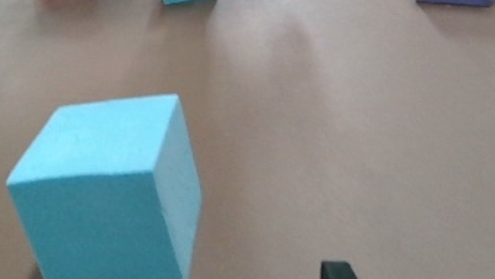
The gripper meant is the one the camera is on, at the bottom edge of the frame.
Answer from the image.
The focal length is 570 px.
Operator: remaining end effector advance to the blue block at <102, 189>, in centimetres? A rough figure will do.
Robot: 5 centimetres or so.
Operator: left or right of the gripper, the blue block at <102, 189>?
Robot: Left, judging by the image.
